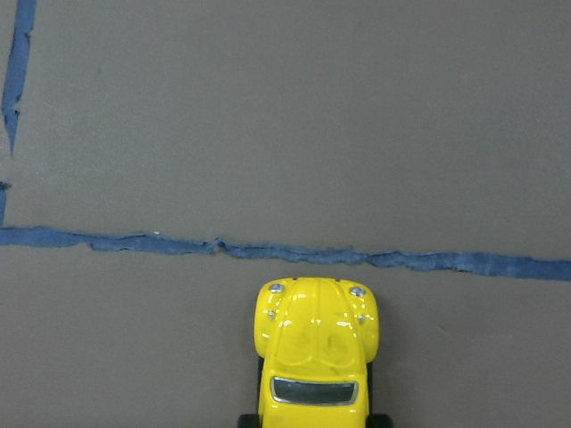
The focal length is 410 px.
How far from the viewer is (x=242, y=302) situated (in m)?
0.18

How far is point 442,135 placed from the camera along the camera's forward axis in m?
0.18

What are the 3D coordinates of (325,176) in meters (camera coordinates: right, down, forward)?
(0.018, -0.018, 0.186)

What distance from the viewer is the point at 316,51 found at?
0.639ft

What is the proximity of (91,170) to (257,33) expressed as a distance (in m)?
0.10

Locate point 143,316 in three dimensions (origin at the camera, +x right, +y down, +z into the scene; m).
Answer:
(-0.063, 0.044, 0.183)

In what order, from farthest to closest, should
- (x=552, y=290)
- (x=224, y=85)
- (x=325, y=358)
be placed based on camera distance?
(x=224, y=85)
(x=552, y=290)
(x=325, y=358)

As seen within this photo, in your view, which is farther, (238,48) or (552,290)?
(238,48)

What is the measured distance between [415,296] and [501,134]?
0.08 metres

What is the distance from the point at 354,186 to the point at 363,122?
1.18 inches

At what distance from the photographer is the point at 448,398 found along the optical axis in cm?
16.9

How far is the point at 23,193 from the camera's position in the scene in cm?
19.5

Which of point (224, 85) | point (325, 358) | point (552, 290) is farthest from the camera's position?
point (224, 85)

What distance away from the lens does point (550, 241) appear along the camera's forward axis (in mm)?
175

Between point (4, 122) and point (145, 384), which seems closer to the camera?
point (145, 384)

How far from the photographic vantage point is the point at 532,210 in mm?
177

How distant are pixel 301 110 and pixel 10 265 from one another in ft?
0.50

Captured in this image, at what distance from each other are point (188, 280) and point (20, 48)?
145 mm

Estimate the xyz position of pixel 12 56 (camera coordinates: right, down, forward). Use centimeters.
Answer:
(-13.7, -8.0, 20.6)

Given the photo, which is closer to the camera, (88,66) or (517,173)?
(517,173)

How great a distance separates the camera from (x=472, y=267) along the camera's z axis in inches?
6.91

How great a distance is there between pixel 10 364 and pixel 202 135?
0.440 feet

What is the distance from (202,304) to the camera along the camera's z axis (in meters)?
0.18
